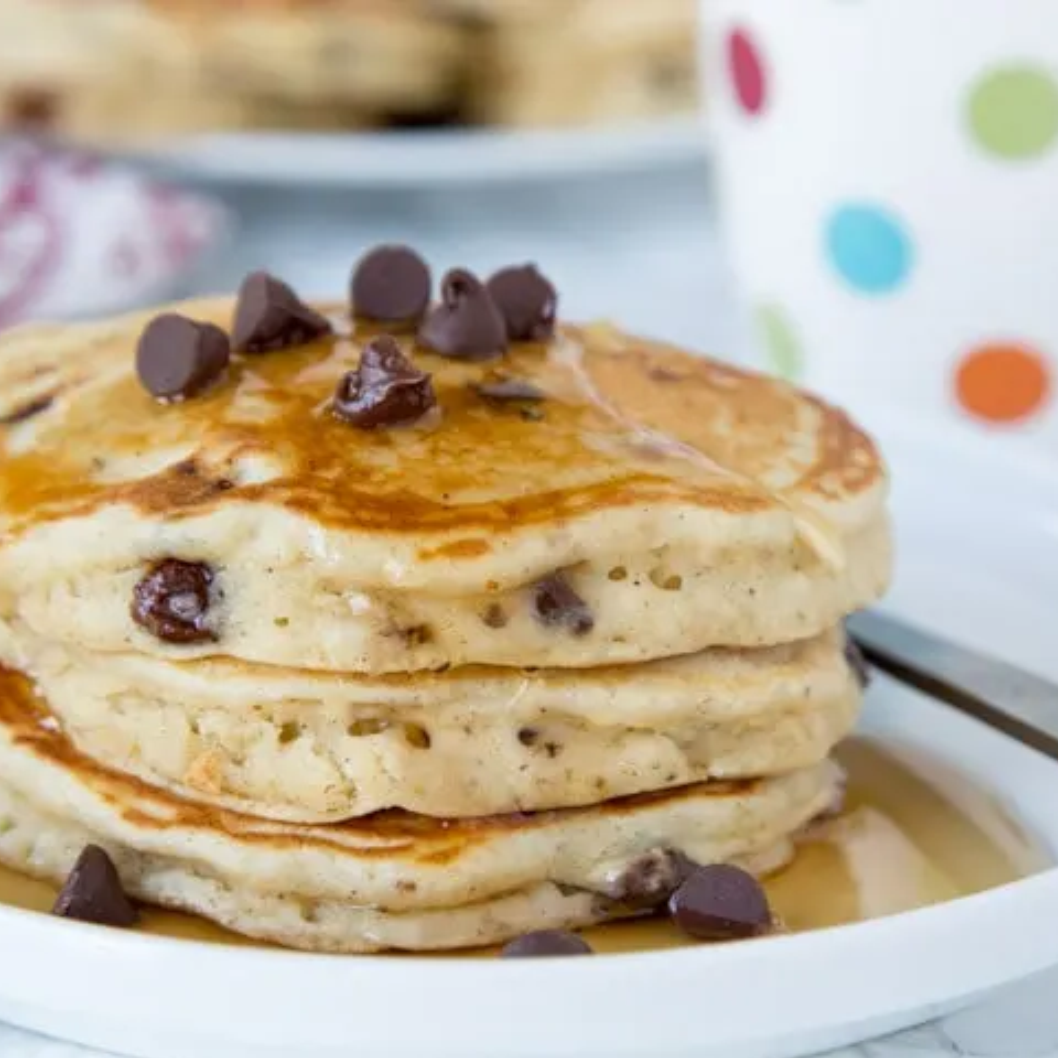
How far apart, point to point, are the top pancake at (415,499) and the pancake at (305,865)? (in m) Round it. Estimated: 0.04 m.
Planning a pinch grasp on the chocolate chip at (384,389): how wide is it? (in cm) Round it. Probably around 1 cm.
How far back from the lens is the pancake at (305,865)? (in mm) That's 342 mm.
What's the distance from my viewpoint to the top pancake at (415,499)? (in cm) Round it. 34 cm, roughly.
